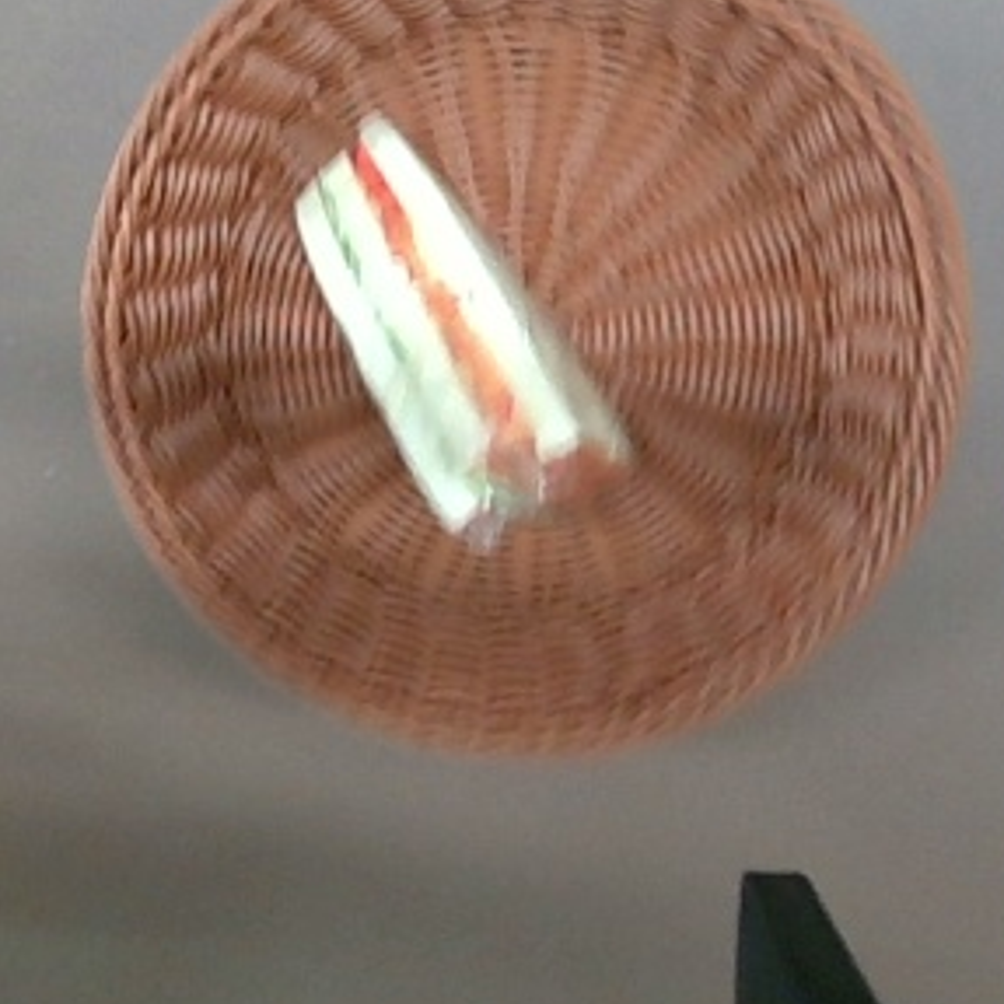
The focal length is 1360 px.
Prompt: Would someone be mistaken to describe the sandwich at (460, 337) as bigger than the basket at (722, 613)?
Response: Yes.

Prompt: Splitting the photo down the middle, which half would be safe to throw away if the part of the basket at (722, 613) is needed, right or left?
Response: Left.

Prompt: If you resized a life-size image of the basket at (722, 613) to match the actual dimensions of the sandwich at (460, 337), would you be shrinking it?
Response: Yes.

